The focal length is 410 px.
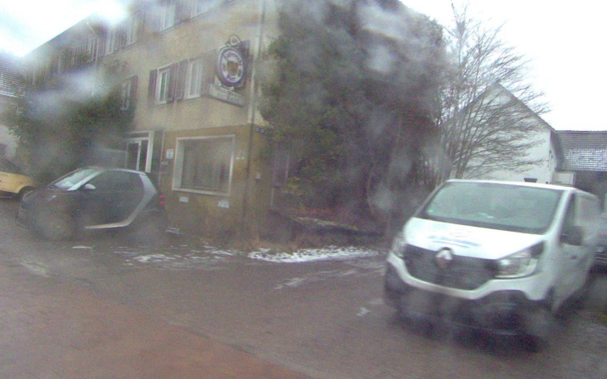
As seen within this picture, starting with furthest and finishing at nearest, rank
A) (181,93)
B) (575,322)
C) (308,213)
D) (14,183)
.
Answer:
(14,183) > (181,93) > (308,213) > (575,322)

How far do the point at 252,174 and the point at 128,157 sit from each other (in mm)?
6685

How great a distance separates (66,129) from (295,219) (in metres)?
8.91

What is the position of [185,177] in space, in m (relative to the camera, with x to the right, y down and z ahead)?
(-3.72, -0.34, 13.56)

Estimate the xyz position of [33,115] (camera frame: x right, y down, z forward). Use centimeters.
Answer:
(-882, -230, 1458)

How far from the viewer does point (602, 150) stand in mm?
40572

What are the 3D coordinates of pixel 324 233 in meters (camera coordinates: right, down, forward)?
(0.68, 1.33, 12.86)

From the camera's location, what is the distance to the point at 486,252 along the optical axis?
166 inches

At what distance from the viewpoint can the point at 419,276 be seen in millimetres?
4579

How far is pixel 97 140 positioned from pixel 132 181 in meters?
6.64

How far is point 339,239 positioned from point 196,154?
548cm

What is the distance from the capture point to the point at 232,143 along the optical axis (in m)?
11.6

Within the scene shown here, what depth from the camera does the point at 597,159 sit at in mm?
39828

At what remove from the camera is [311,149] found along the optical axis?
466 inches

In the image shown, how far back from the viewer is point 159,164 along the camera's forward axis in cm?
1707

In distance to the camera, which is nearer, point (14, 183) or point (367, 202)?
point (367, 202)

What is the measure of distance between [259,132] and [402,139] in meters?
3.95

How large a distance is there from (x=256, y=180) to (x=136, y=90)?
8.14 metres

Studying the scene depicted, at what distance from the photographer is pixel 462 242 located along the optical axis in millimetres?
4453

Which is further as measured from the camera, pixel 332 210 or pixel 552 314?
pixel 332 210

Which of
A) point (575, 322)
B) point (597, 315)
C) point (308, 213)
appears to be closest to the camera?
point (575, 322)

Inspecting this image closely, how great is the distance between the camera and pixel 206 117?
1249cm

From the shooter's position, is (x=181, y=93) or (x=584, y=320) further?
(x=181, y=93)
